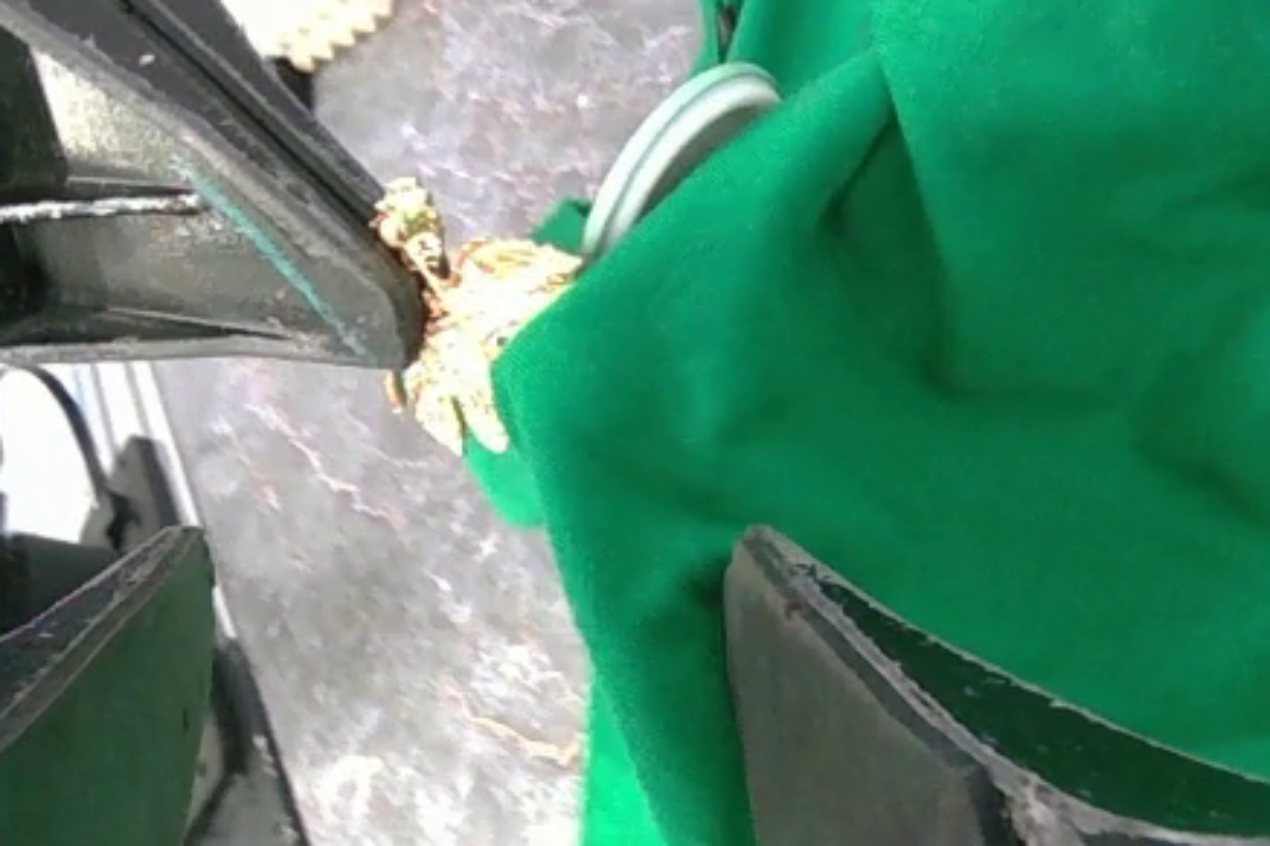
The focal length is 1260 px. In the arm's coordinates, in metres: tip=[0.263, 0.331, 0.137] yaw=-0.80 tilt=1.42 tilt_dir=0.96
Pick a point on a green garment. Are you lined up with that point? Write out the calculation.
Green garment: at (1166, 318)
Going straight down, the gripper lands at: (999, 693)
Offset right in the picture ≈ 0.050 m
Offset up in the picture ≈ 0.045 m
Picture right, in the arm's axes = (cos(yaw), sin(yaw)) = (cos(-0.80), sin(-0.80)) = (0.697, -0.717)
Picture up, in the arm's axes = (-sin(yaw), cos(yaw)) = (0.717, 0.697)
Move = offset right × picture right + offset up × picture up = 0.050 × (0.697, -0.717) + 0.045 × (0.717, 0.697) = (0.067, -0.004) m
New position = tip + move = (0.263, 0.331) + (0.067, -0.004) = (0.330, 0.327) m
Distance to move = √(0.067² + (-0.004)²) = 0.067 m
Lined up (within 0.02 m)? 0.067 ≥ 0.02, so no
